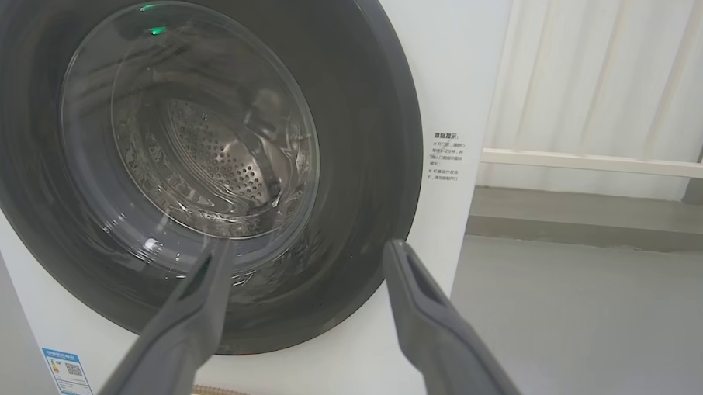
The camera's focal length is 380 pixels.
[request] How far does the spot at [694, 199] lie from the point of view of this shot?
A: 1.348 meters
B: 0.135 meters
C: 0.626 meters
D: 0.291 meters
[reply] A
[request] What's the range from the camera to the spot at [55, 179]?
A: 0.260 meters
B: 0.382 meters
[reply] B
[request] Find the distance between the spot at [592, 206] and the camera.
A: 0.639 meters
B: 2.671 meters
C: 1.306 meters
[reply] C
[request] Estimate the extra distance from the camera to the spot at [633, 12] compared with the spot at [319, 254].
A: 0.334 meters
B: 0.686 meters
C: 0.163 meters
[reply] B
[request] What's the distance from my viewpoint to the spot at [618, 136]?
A: 1.224 meters
B: 0.783 meters
[reply] A
